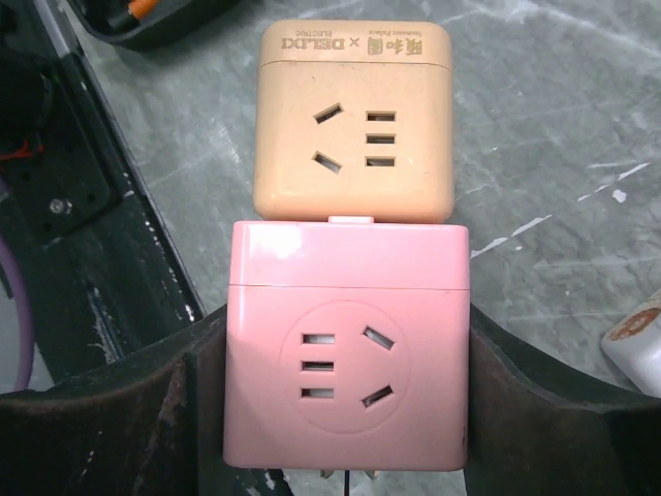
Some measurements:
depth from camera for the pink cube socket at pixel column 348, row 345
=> 10.6 cm or so.
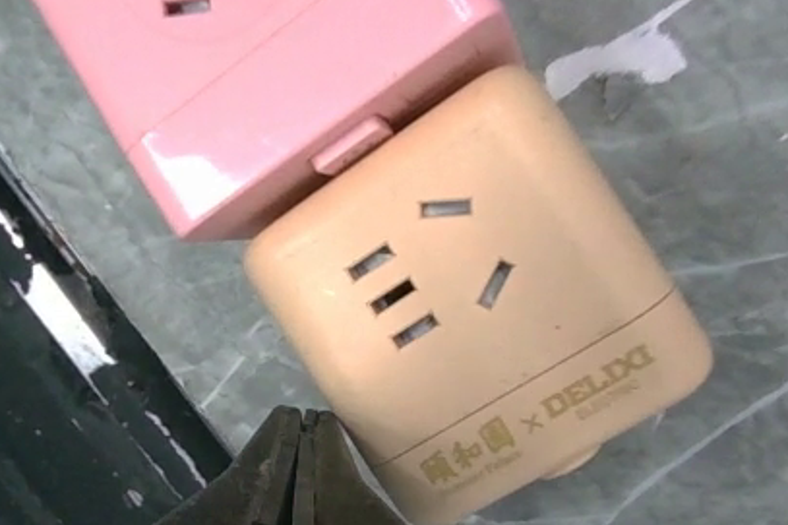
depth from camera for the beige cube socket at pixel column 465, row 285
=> 12.7 cm or so.
